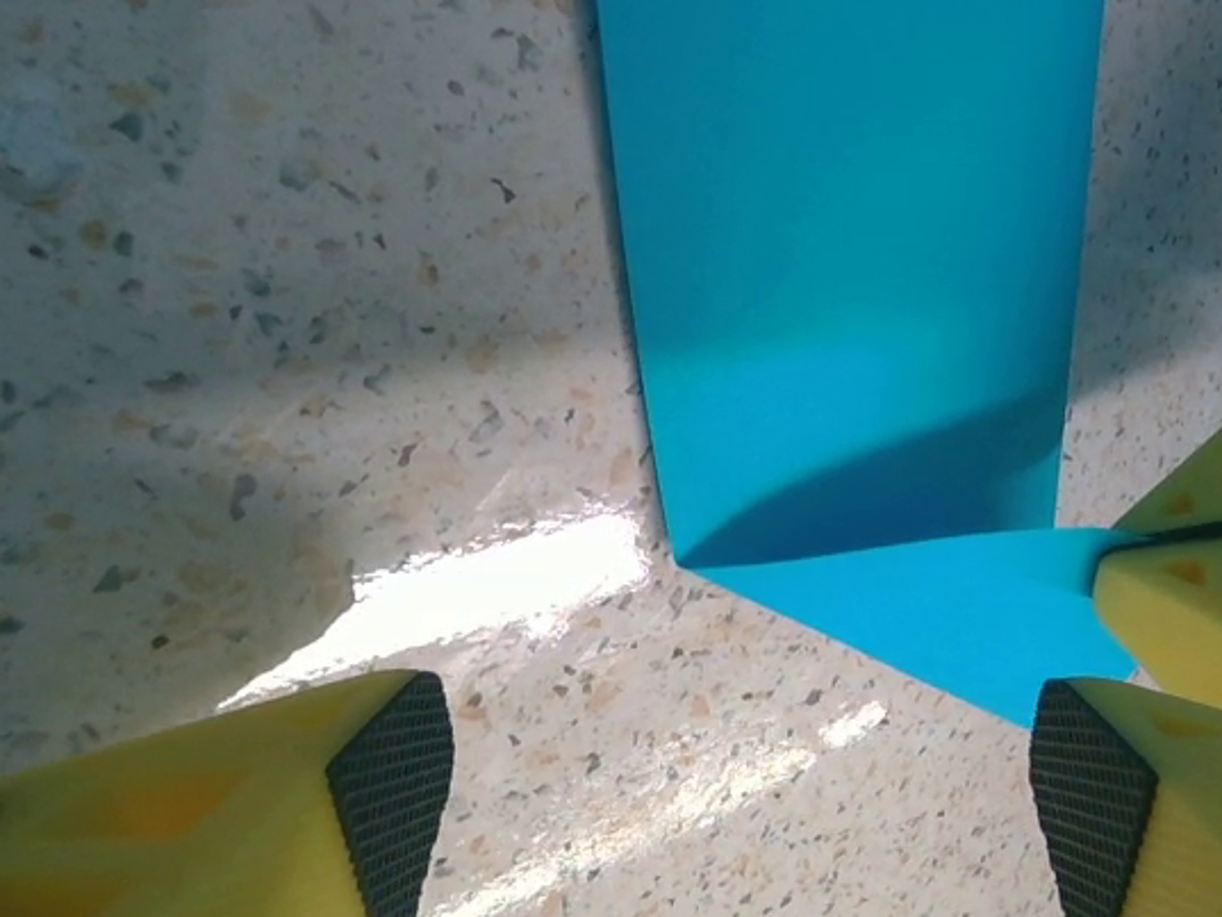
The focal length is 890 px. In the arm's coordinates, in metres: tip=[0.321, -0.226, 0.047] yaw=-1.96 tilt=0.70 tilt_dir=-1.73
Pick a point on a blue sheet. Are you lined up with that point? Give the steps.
Blue sheet: pixel (852, 28)
Going straight down, the gripper lands at: (569, 574)
Error right in the picture ≈ 0.048 m
Error up in the picture ≈ 0.070 m
Picture right, in the arm's axes = (cos(yaw), sin(yaw)) = (cos(-1.96), sin(-1.96)) = (-0.379, -0.925)
Picture up, in the arm's axes = (-sin(yaw), cos(yaw)) = (0.925, -0.379)
Move = error right × picture right + error up × picture up = 0.048 × (-0.379, -0.925) + 0.070 × (0.925, -0.379) = (0.047, -0.071) m
Goal = tip + move = (0.321, -0.226) + (0.047, -0.071) = (0.368, -0.297) m
Length of the move = √(0.047² + (-0.071)²) = 0.085 m
Lined up (within 0.02 m)? 0.085 ≥ 0.02, so no
